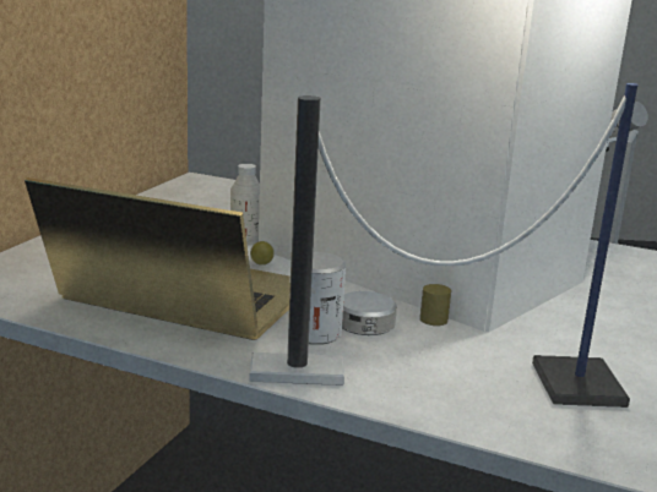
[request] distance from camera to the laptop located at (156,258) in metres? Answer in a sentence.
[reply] The camera depth at the laptop located at (156,258) is 1.19 m.
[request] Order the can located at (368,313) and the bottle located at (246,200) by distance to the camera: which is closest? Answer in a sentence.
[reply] Of the can located at (368,313) and the bottle located at (246,200), the camera is closer to the can.
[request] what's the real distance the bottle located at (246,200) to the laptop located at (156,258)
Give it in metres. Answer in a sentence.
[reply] The laptop located at (156,258) lies at a distance from the bottle located at (246,200) of about 0.38 m.
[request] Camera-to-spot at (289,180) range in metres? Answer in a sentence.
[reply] The z-distance from the camera to the spot at (289,180) is 1.47 m.
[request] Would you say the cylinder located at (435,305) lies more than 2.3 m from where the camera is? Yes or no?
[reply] No
